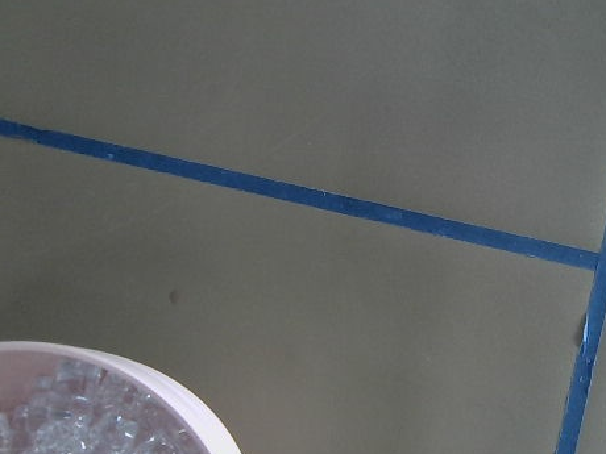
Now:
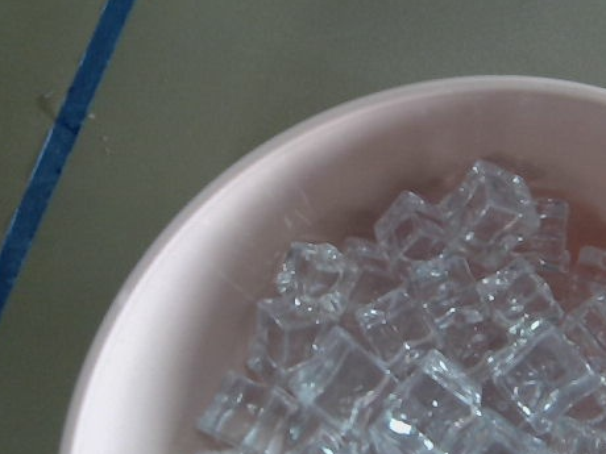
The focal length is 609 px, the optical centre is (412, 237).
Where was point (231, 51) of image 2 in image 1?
out of view
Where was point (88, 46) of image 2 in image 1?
out of view
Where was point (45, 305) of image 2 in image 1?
out of view
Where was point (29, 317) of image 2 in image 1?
out of view
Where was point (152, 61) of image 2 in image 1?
out of view
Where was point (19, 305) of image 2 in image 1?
out of view
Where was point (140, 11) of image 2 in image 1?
out of view
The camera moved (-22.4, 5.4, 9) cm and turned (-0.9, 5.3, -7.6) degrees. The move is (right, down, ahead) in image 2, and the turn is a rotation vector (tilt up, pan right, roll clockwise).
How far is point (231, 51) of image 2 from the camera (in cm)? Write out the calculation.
In image 1: out of view, so can't triangulate
Estimated depth ≈ 24.1 cm
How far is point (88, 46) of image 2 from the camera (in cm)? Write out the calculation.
In image 1: out of view, so can't triangulate
Estimated depth ≈ 23.9 cm
